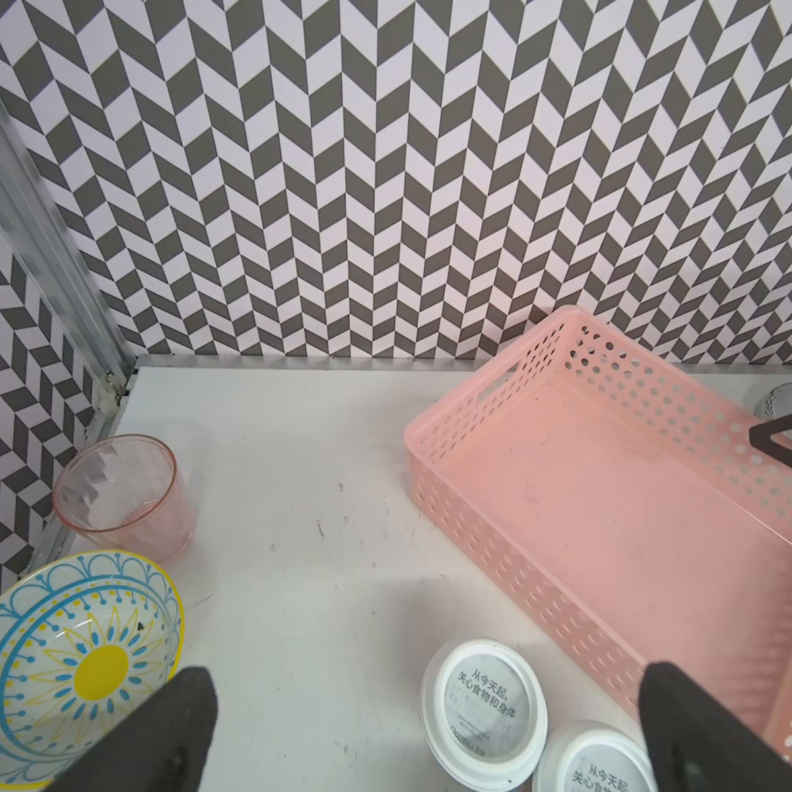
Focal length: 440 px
- If the yogurt lid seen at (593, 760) is the target, which direction of camera turn would correct the aim, left or right?
- right
- Sliding the yogurt lid straight sideways out of the frame, which way is the shorter trip, left or right?
- right
- Moving the basket seen at (668, 548) which way, right or left, would make it more off-centre in the picture?
- right
- Which gripper side, right or left, should face the white-lidded yogurt cup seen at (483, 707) for a sideways push, as the camera sees it?
- right
